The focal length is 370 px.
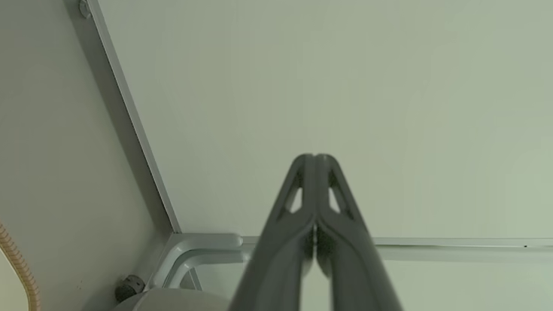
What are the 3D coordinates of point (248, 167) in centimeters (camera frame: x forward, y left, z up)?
(83.0, 5.9, -2.6)

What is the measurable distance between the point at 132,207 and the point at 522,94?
87.0cm

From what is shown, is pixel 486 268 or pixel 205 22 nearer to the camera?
pixel 205 22

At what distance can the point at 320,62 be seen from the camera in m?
0.663

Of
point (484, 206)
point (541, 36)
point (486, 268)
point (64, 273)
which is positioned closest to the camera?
point (541, 36)

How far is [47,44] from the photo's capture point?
0.657m

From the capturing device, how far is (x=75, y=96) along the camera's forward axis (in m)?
0.723

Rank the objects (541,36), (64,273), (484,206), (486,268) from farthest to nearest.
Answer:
(486,268)
(484,206)
(64,273)
(541,36)

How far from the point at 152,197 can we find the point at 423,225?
2.269 feet

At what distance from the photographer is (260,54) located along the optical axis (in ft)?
2.204

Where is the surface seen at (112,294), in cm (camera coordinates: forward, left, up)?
(83.5, 35.9, -30.6)

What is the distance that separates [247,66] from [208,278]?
67.2 centimetres

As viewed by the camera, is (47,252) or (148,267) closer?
(47,252)

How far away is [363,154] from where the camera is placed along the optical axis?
0.768 m

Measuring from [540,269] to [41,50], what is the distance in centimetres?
117.7

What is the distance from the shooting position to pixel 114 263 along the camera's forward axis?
33.16 inches

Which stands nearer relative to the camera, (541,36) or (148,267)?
(541,36)

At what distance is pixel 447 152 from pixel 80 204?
740mm

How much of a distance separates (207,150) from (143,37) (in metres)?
0.264

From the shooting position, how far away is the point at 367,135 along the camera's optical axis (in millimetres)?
740

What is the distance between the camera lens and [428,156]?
745mm

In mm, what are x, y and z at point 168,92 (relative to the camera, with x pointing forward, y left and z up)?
(745, 212, 126)

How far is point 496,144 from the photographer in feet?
2.288
